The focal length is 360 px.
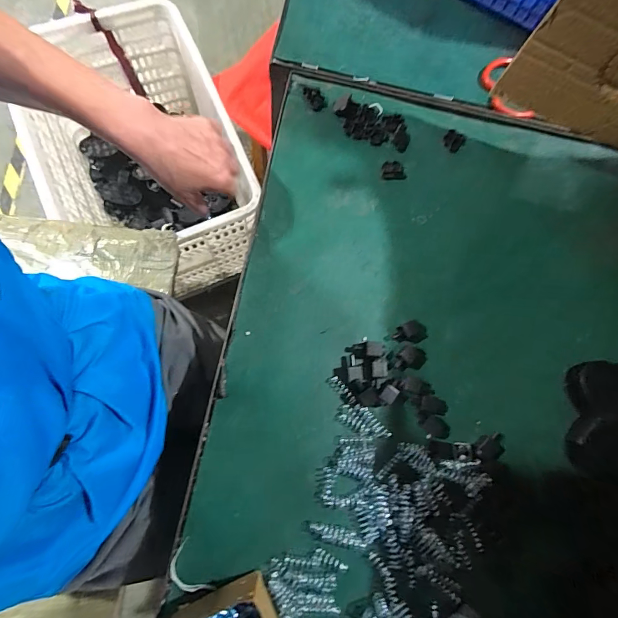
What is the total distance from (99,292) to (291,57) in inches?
16.73

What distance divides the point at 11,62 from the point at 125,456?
371 millimetres

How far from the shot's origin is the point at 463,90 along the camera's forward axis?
1.734 feet

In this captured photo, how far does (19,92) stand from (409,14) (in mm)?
555

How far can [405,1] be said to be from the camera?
0.568 m

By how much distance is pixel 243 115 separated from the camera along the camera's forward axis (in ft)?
2.719

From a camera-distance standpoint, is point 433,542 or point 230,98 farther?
point 230,98

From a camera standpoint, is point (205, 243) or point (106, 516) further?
point (205, 243)

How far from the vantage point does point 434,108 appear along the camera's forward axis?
1.720 ft

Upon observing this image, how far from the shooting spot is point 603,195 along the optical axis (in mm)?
494

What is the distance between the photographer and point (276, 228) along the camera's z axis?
46.9 cm

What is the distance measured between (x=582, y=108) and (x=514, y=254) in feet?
0.605

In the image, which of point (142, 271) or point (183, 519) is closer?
point (183, 519)

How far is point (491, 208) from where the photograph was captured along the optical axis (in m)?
0.487

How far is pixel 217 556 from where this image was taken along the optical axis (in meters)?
0.386

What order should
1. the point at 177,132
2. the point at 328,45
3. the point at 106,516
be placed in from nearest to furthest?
the point at 177,132 → the point at 106,516 → the point at 328,45

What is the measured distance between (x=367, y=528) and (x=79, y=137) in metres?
1.208

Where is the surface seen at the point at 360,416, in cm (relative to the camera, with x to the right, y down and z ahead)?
(6.1, 12.7, 42.3)

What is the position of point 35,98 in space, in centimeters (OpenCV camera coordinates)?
(-22.8, -17.5, 29.8)

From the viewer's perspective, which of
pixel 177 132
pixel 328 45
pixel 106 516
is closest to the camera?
pixel 177 132

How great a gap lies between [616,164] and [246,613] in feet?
2.384

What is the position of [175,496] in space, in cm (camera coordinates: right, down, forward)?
(-17.2, 24.2, 46.2)

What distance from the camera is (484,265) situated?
46.5 centimetres
